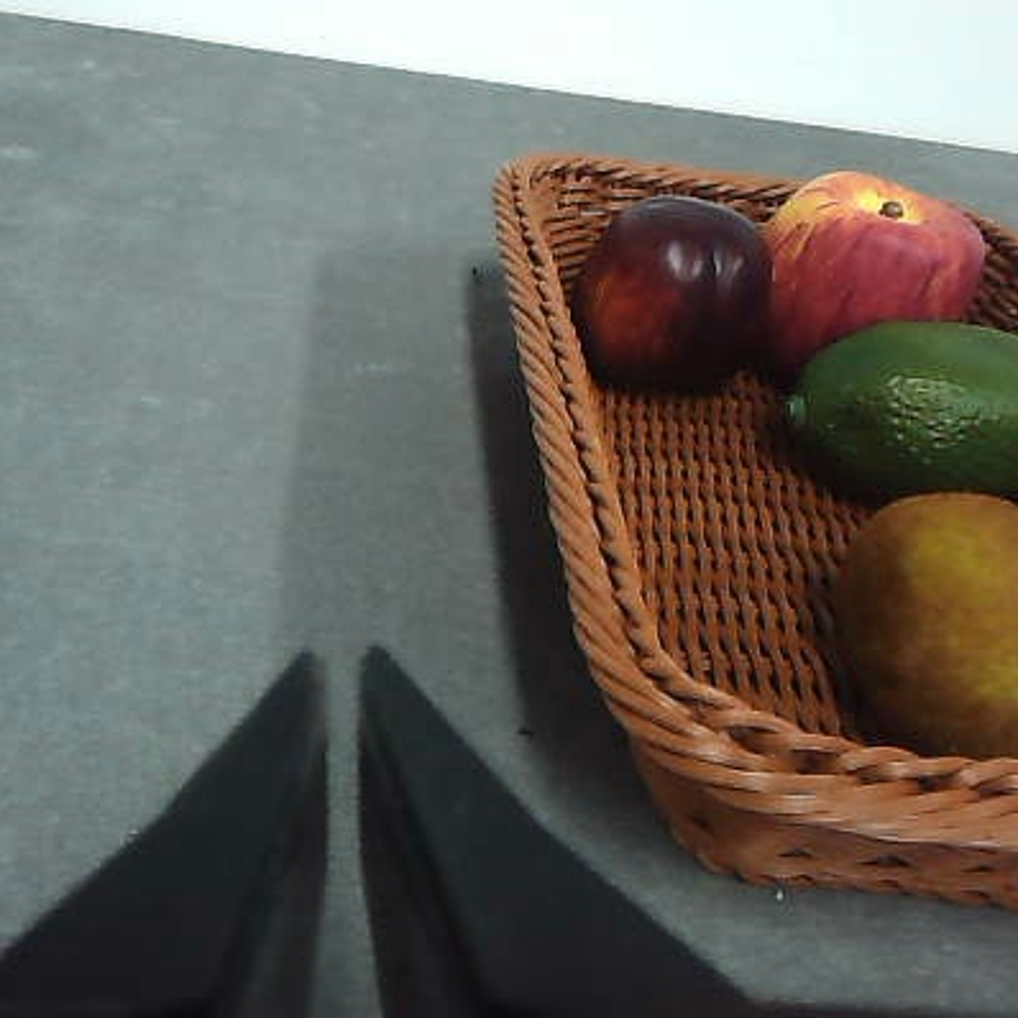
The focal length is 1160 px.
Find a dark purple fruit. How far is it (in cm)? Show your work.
Pixel: (676, 292)
Edges: (577, 286), (768, 299)
Span in pixels = √((768 − 577)² + (299 − 286)²) = 191 px
Real span ≈ 6.1 cm
Depth = focal length × real span ÷ span in pixels = 1160 × 6.1 ÷ 191 = 37.0 cm
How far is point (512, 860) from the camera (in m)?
0.081
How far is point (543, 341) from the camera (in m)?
0.314
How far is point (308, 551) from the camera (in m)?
0.321
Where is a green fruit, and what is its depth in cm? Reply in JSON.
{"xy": [937, 407], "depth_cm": 33.1}
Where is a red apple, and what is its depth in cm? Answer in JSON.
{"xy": [868, 257], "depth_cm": 37.0}
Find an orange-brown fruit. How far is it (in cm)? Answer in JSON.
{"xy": [988, 625], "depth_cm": 25.0}
